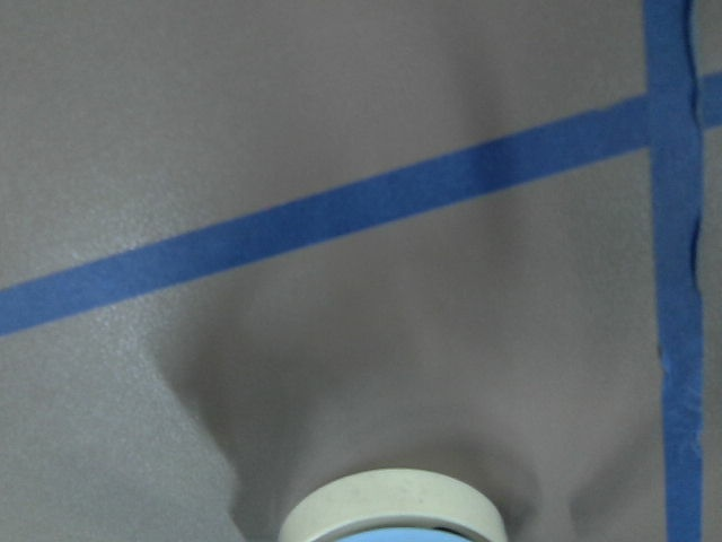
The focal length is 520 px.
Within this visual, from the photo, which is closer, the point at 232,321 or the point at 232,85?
the point at 232,85

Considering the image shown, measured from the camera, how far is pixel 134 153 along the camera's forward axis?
107mm

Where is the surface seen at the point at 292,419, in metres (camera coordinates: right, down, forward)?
(-0.019, 0.040, 0.143)

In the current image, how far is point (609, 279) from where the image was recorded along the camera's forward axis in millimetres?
123

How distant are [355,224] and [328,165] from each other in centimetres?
1.4

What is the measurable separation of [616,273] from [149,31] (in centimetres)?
11.2

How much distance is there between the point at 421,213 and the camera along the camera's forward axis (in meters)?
0.115

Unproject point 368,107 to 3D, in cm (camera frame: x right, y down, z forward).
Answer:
(0.1, -3.3, 10.4)

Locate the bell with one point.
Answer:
(389, 506)

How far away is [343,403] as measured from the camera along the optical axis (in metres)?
0.140

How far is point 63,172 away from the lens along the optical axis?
109mm

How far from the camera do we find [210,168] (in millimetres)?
109

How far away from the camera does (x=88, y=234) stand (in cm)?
11.6

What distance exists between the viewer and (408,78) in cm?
10.1

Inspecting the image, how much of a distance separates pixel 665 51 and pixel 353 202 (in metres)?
0.068

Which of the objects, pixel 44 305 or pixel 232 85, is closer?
pixel 232 85

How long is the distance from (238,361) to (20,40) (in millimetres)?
82
